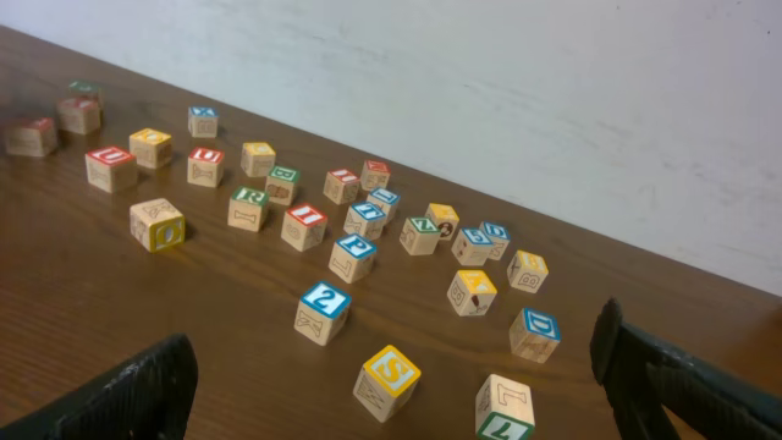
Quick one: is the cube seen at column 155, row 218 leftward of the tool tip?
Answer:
yes
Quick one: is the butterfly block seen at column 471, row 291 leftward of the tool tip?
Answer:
no
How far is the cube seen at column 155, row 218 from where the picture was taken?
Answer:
about 317 mm
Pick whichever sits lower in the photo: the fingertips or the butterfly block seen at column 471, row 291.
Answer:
the fingertips
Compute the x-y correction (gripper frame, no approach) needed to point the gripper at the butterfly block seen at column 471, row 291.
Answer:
73 mm right, 135 mm down
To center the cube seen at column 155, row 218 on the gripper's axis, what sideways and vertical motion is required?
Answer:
187 mm left, 60 mm down
